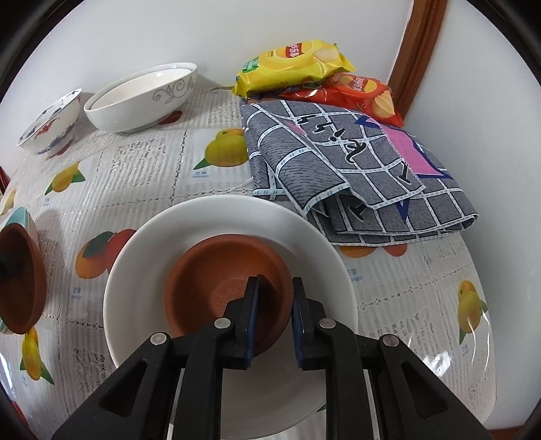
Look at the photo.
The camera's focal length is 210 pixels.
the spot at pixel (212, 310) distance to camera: 110mm
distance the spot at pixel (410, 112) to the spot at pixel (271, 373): 565mm
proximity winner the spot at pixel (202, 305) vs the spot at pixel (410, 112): The spot at pixel (202, 305)
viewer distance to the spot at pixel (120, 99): 242mm
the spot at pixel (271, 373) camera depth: 98mm
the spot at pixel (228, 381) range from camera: 94mm
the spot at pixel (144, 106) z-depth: 188mm
